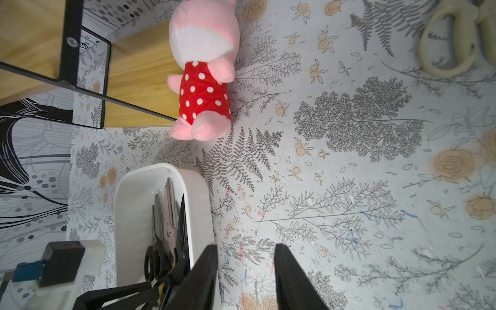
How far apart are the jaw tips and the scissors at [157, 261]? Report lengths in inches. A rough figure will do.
11

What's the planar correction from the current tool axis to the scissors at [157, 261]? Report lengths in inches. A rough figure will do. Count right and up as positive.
[-6, -8]

